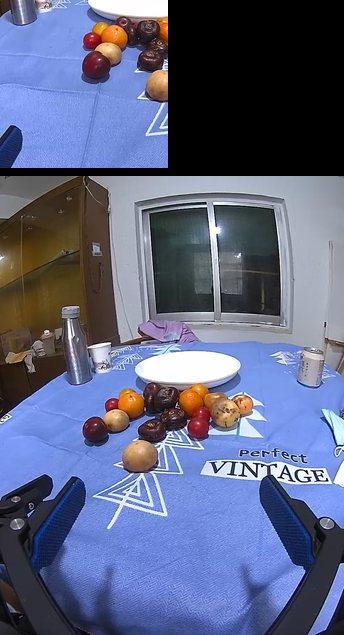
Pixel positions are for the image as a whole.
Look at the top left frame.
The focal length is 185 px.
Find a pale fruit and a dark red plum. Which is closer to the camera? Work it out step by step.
Pale fruit: at (108, 53), depth ≈ 28.2 cm
Dark red plum: at (96, 65), depth ≈ 25.2 cm
Compare the depths: 25.2 < 28.2
Answer: dark red plum
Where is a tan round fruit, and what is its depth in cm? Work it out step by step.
Location: (162, 86)
Endpoints: (159, 101), (166, 70)
Apparent size = √((166 − 159)² + (101 − 70)²) = 32 px
Real size ≈ 4.1 cm
Depth = focal length × real size / apparent size = 185 × 4.1 / 32 = 23.7 cm
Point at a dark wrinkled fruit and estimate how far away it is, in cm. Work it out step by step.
Location: (150, 59)
Endpoints: (137, 58), (163, 62)
Apparent size = √((163 − 137)² + (62 − 58)²) = 26 px
Real size ≈ 4.2 cm
Depth = focal length × real size / apparent size = 185 × 4.2 / 26 = 29.9 cm
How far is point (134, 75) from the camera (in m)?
0.274
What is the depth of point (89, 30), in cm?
39.9
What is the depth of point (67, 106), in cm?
22.7
